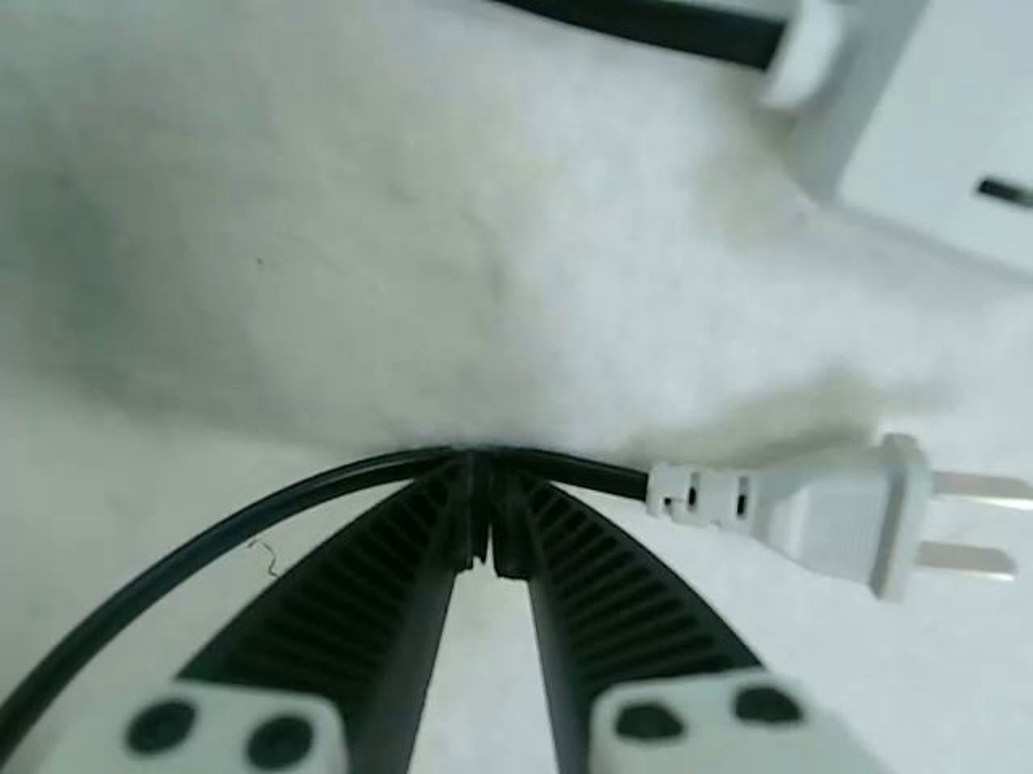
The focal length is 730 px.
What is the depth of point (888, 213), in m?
0.106
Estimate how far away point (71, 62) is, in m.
0.112
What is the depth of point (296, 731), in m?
0.074
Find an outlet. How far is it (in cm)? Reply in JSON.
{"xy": [915, 136], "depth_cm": 10.1}
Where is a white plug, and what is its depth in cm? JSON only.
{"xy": [836, 508], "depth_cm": 13.3}
